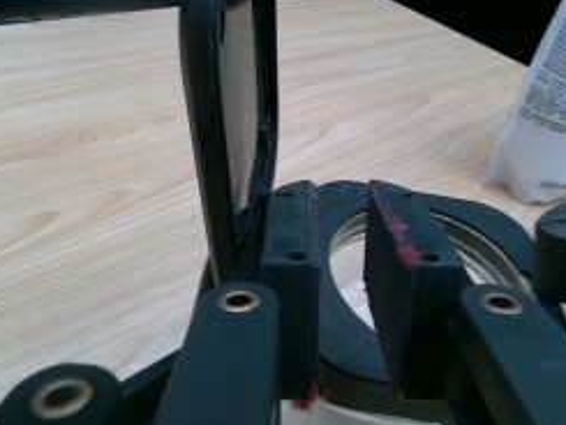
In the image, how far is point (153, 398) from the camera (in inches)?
2.56

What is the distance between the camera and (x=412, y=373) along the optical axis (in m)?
0.082

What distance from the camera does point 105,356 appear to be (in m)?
0.255

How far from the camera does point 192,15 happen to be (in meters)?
0.084

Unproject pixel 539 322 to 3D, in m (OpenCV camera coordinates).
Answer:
(0.034, 0.015, 0.066)

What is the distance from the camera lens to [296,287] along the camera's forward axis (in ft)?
0.260

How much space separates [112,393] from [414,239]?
0.176 feet

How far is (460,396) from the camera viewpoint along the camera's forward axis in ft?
0.236

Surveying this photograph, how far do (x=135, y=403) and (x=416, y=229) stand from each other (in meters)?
0.055

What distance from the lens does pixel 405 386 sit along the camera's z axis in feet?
0.273

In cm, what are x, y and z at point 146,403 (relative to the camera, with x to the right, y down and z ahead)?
(-1.7, 2.4, 6.4)

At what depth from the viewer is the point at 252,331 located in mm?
64

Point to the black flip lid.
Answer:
(227, 81)
